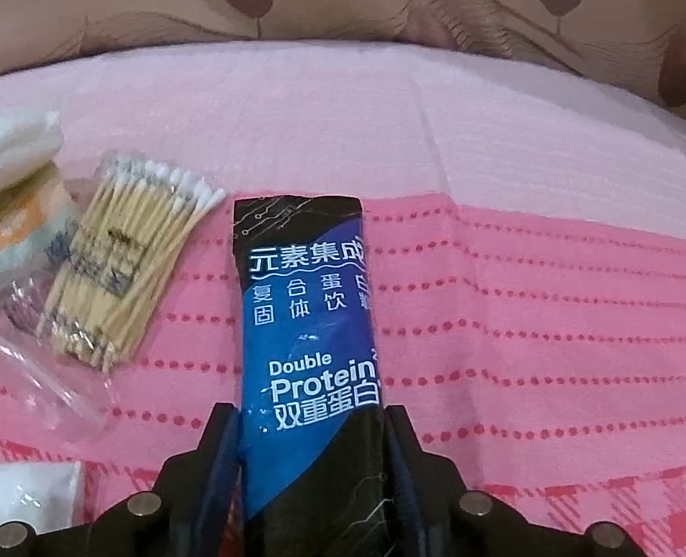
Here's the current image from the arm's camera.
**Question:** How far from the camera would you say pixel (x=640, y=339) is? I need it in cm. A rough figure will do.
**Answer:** 16 cm

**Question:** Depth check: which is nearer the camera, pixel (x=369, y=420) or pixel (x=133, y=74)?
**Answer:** Pixel (x=369, y=420)

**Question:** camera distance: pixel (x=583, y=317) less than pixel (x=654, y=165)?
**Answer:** Yes

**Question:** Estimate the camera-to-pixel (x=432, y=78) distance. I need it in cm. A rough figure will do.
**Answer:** 31 cm

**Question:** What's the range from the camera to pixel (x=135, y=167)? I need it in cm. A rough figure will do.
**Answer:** 18 cm

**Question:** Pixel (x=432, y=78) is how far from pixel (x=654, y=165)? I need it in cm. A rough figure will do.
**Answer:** 18 cm

